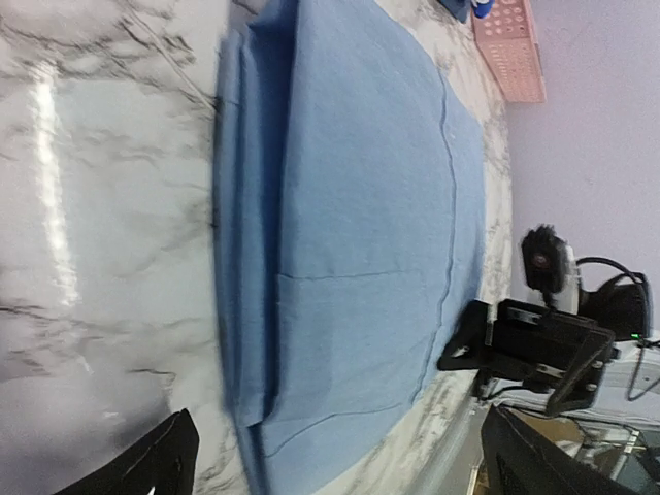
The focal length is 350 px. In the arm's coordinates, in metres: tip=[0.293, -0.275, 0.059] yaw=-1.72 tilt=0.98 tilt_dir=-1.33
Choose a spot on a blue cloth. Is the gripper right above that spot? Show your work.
Blue cloth: at (349, 186)
Spot straight below the gripper: (269, 404)
Offset right in the image ~ 0.034 m
Offset up in the image ~ 0.074 m
Image right, in the arm's axes = (cos(yaw), sin(yaw)) = (cos(-1.72), sin(-1.72)) = (-0.149, -0.989)
Image up, in the arm's axes = (-sin(yaw), cos(yaw)) = (0.989, -0.149)
Move = offset right * image right + offset up * image up = 0.034 * (-0.149, -0.989) + 0.074 * (0.989, -0.149) = (0.068, -0.045) m
New position = tip + move = (0.293, -0.275) + (0.068, -0.045) = (0.361, -0.320) m
Length of the move = sqrt(0.068**2 + (-0.045)**2) = 0.082 m
Lined up (within 0.02 m)? 0.082 >= 0.02, so no
